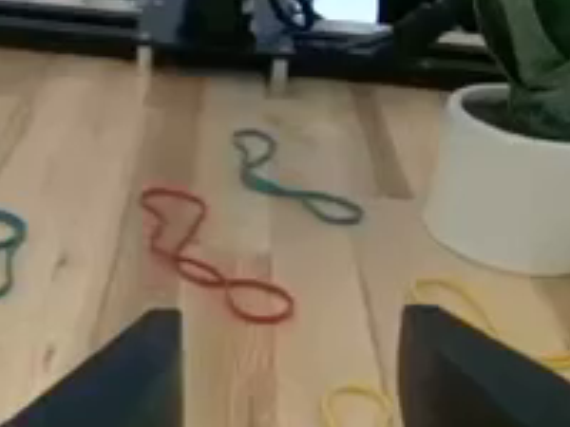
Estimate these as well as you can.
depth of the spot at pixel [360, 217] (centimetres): 52.9
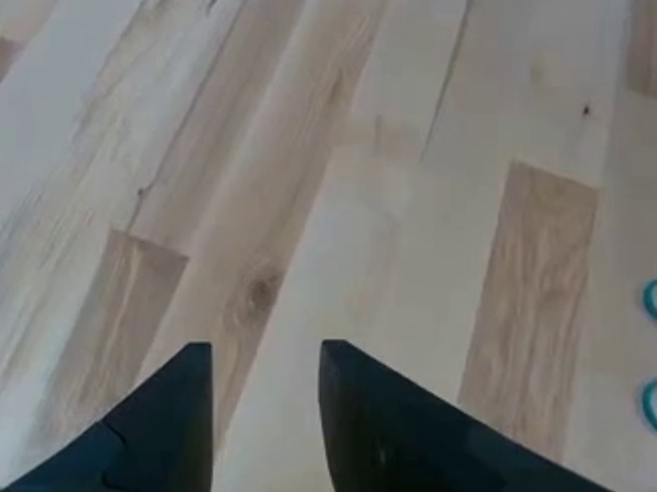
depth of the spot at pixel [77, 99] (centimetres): 32.4
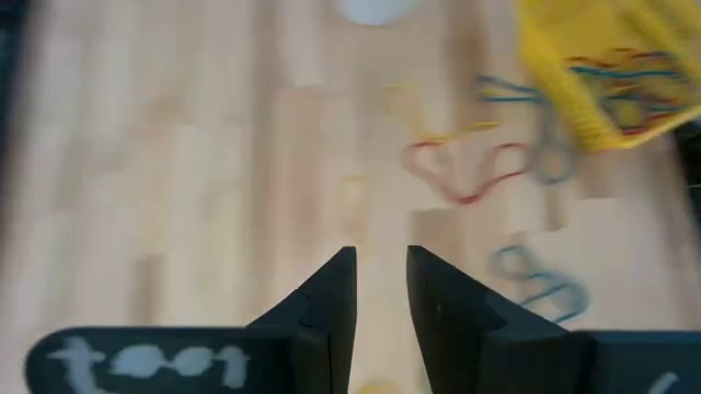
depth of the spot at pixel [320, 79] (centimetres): 38.3
